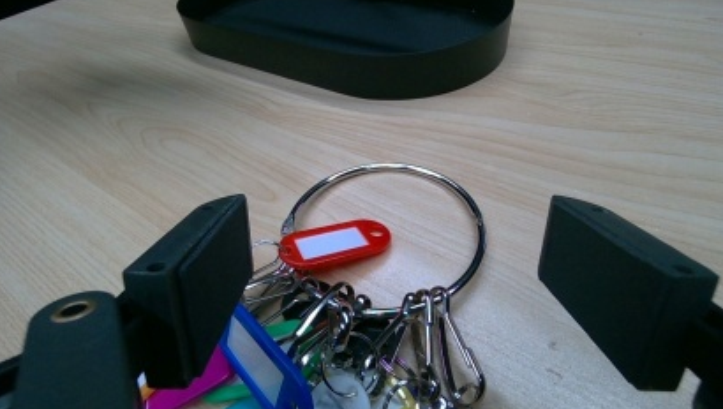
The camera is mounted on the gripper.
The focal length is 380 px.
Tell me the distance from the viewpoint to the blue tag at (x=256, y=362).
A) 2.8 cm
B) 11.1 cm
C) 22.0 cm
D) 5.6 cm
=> B
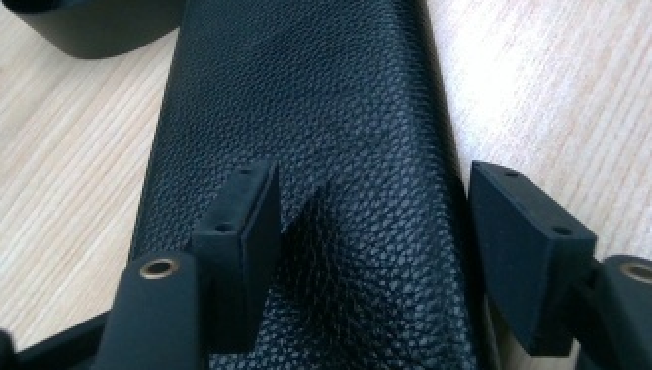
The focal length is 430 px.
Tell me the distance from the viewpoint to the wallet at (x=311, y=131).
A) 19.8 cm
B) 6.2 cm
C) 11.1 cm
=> C
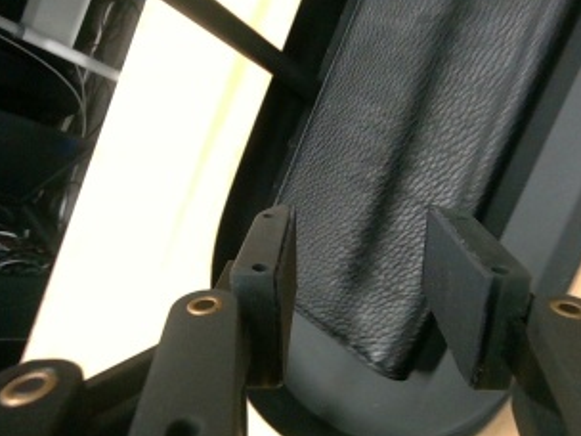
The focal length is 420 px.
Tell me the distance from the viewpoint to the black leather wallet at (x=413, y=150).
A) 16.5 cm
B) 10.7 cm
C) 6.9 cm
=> A
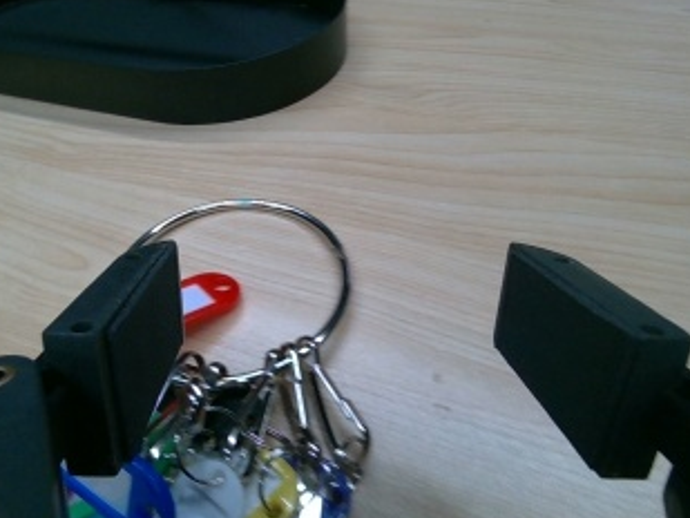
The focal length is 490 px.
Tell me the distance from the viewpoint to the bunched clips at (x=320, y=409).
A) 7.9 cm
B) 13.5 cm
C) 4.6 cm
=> B
